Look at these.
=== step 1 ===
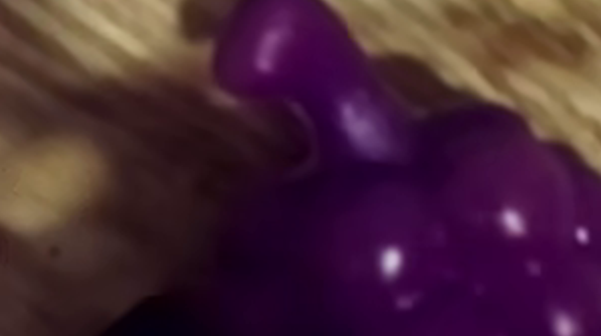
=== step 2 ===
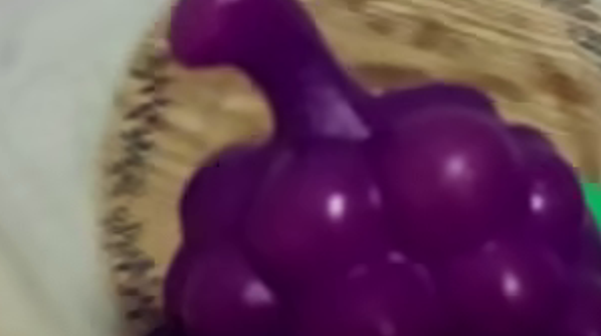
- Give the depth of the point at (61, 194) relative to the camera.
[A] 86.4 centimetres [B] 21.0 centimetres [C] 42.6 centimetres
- C
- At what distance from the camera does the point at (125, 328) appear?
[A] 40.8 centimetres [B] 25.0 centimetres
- A
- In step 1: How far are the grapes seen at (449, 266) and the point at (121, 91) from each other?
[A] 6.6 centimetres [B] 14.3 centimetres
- A
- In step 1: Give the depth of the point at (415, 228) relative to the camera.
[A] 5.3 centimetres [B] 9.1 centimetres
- B
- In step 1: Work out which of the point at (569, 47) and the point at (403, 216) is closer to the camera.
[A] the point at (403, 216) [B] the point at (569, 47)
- A
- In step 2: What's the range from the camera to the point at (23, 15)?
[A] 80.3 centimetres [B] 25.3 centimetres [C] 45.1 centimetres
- C
